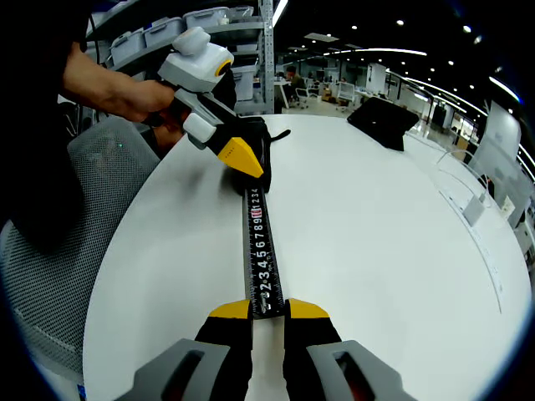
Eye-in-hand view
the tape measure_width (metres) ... 0.024
